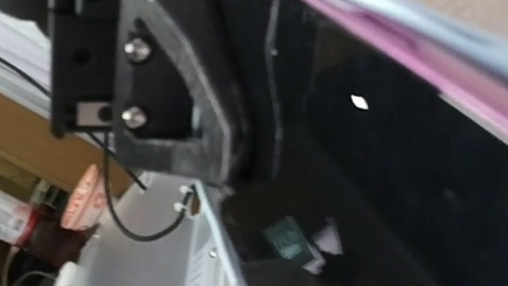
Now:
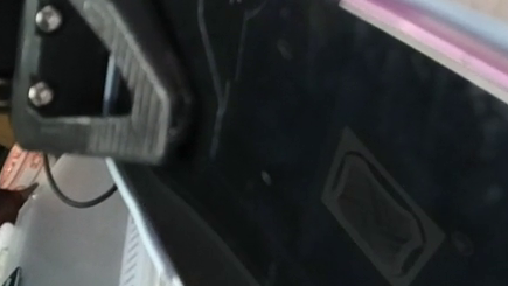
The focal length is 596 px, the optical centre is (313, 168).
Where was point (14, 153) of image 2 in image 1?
[77, 195]
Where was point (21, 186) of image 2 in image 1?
[84, 226]
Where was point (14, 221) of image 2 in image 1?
[77, 260]
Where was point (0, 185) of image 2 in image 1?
[64, 225]
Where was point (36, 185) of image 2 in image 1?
[98, 225]
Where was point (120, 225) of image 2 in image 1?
[182, 258]
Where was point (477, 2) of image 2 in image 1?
out of view
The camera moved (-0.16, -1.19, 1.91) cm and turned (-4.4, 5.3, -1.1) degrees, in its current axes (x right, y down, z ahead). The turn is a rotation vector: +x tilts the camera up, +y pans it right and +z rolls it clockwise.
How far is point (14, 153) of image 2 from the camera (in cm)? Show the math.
Same point in image 1: (77, 195)
Lens distortion: too large to triangulate
Depth by eye ≈ 86.2 cm
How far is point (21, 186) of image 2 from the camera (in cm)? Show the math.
Same point in image 1: (84, 226)
Lens distortion: too large to triangulate
Depth by eye ≈ 84.4 cm
